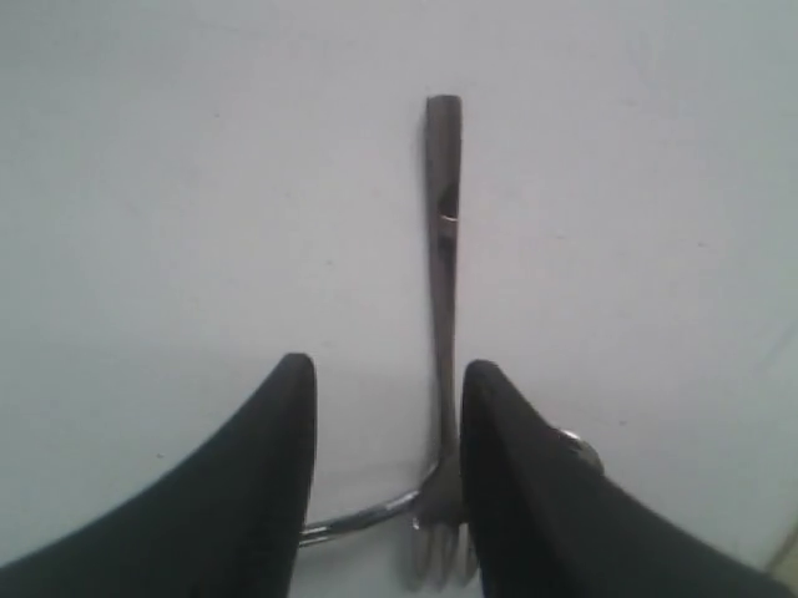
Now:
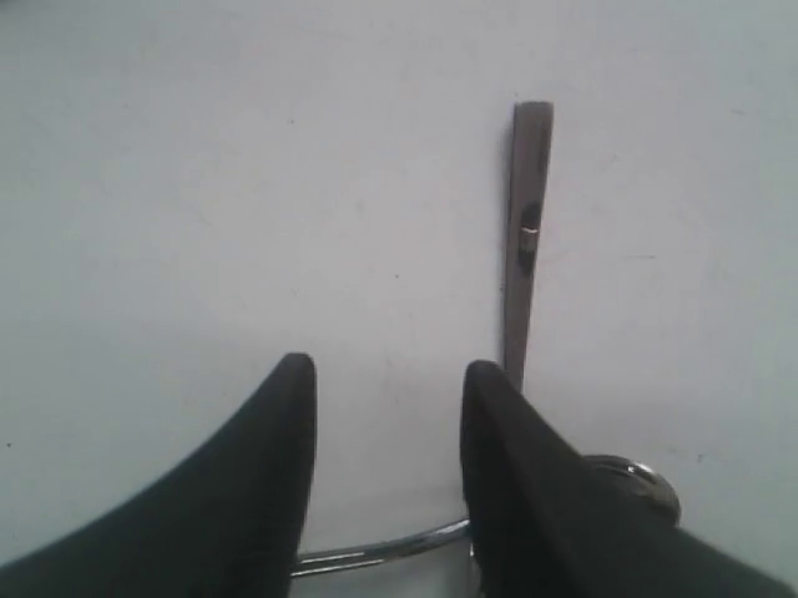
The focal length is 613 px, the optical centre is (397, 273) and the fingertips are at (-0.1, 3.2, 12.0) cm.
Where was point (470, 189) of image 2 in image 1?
[392, 180]
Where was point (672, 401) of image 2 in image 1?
[590, 374]
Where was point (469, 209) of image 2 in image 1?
[392, 200]
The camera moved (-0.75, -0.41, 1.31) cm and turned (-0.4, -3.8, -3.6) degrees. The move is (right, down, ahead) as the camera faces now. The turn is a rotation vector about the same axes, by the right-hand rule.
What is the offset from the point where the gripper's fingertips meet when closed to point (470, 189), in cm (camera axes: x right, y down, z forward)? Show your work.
In image 1: (392, 180)
Lens distortion: small
Corrected for the turn = (392, 180) rotated by (0.4, 3.8, 3.6) degrees = (439, 177)
Shift in x = 439 − 470 = -31 px
Pixels from centre = 439 − 397 = 42 px
Depth = (focal length × move right − pixels from centre × move ahead) / shift = (613 × (-0.75) − 42 × 1.31) / (-31) = (-459.75 − 55.02) / (-31) = -514.77 / (-31) = 16.6 cm
Right of the camera = (x − centre x) × depth / focal length = (470 − 397) × 16.6 / 613 = 2.0 cm
Down from the camera = (y − centre y) × depth / focal length = (189 − 273) × 16.6 / 613 = -2.3 cm
Offset = (right, down, depth) − fingertips = (2.0, -2.3, 16.6) − (-0.1, 3.2, 12.0) = (2.1, -5.5, 4.6) cm
Would the fingertips close on that exact spot? no
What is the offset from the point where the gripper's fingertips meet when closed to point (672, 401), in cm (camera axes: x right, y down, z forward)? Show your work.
In image 1: (590, 374)
Lens distortion: small
Corrected for the turn = (590, 374) rotated by (0.4, 3.8, 3.6) degrees = (629, 385)
Shift in x = 629 − 672 = -43 px
Pixels from centre = 629 − 397 = 232 px
Depth = (focal length × move right − pixels from centre × move ahead) / shift = (613 × (-0.75) − 232 × 1.31) / (-43) = (-459.75 − 303.92) / (-43) = -763.67 / (-43) = 17.8 cm
Right of the camera = (x − centre x) × depth / focal length = (672 − 397) × 17.8 / 613 = 8.0 cm
Down from the camera = (y − centre y) × depth / focal length = (401 − 273) × 17.8 / 613 = 3.7 cm
Offset = (right, down, depth) − fingertips = (8.0, 3.7, 17.8) − (-0.1, 3.2, 12.0) = (8.1, 0.5, 5.8) cm
Would the fingertips close on that exact spot? no
